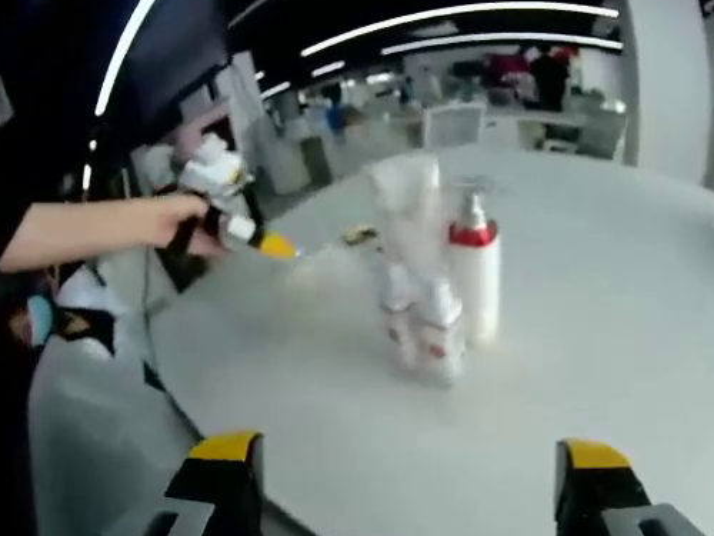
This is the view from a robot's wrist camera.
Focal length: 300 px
> Which would the camera see as farther away: the red collar at (x=473, y=235) or point (x=570, y=296)?
A: the red collar at (x=473, y=235)
B: point (x=570, y=296)
B
> Give the depth of point (x=656, y=279) relative to the camera.
A: 11 inches
B: 7 inches
C: 5 inches
A
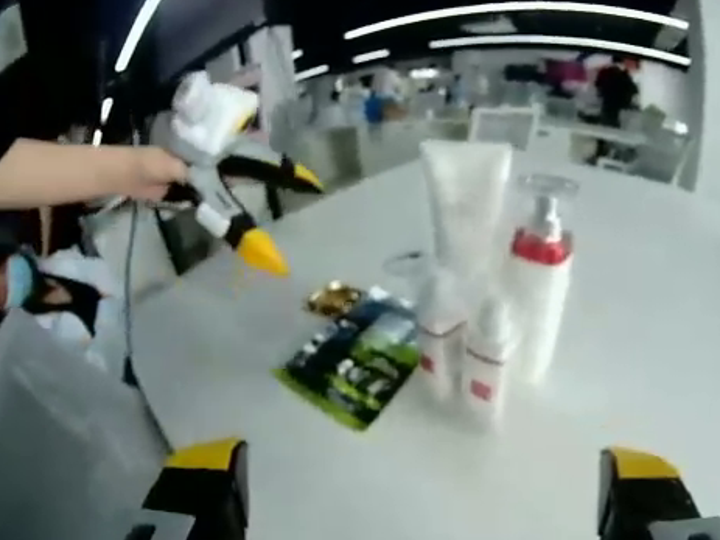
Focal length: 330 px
> Which would the camera see as farther away: point (x=596, y=42) or point (x=485, y=522)?
A: point (x=485, y=522)
B: point (x=596, y=42)
B
> Give the depth of point (x=333, y=91) relative to the camera.
A: 253 inches
B: 474 inches
C: 135 inches
D: 886 inches
C
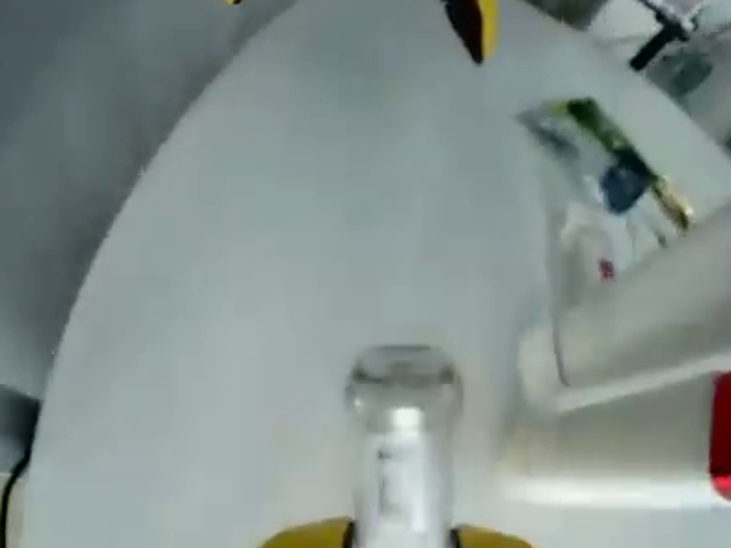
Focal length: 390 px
> Which would the camera see as farther away: point (x=528, y=515) or point (x=245, y=164)?
A: point (x=528, y=515)
B: point (x=245, y=164)
B
> Give the depth of point (x=498, y=287) relative to the camera.
A: 14 inches
B: 5 inches
C: 8 inches
C
